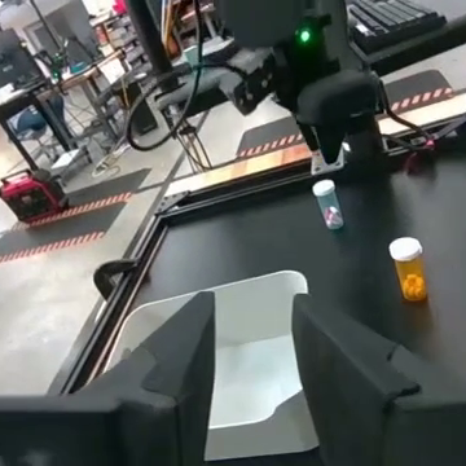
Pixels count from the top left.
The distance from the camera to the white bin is 0.31 m.
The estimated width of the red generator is 0.50 m.
